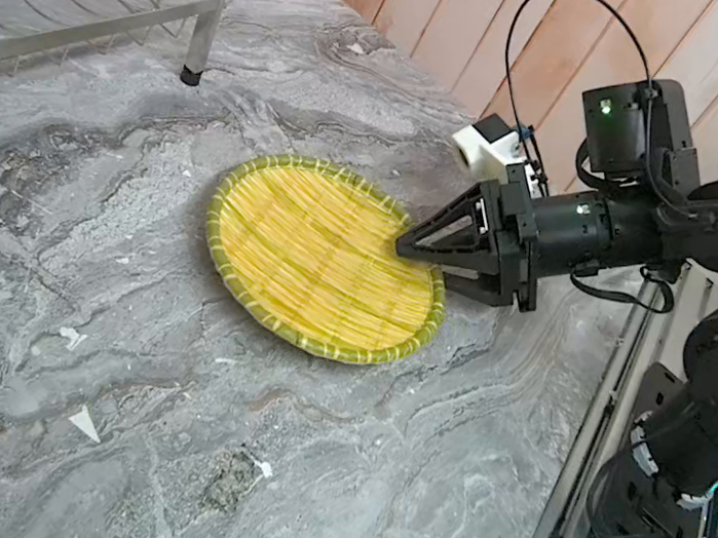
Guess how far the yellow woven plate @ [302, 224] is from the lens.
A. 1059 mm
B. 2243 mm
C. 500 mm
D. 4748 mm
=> C
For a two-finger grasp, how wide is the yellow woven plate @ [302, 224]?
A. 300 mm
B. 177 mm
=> B
